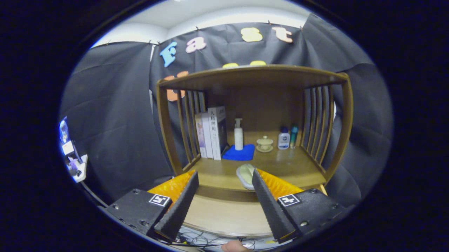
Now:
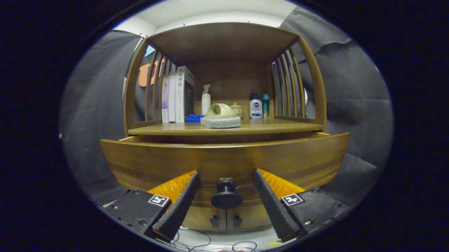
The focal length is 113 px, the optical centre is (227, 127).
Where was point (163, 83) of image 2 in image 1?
[197, 124]
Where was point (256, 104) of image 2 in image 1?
[284, 138]
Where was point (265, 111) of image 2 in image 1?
[292, 142]
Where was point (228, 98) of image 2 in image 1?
[259, 130]
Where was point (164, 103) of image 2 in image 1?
[201, 142]
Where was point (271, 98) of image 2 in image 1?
[300, 129]
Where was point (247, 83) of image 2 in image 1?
[278, 113]
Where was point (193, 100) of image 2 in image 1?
[226, 131]
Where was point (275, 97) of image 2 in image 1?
[304, 128]
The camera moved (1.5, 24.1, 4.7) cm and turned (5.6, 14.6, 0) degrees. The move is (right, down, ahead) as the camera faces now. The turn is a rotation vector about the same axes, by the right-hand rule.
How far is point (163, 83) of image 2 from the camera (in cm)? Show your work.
Match in image 1: (197, 124)
Lens distortion: too large to triangulate
Depth by eye ≈ 38.3 cm
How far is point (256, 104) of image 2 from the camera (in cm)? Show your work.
Match in image 1: (284, 138)
Lens distortion: too large to triangulate
Depth by eye ≈ 52.3 cm
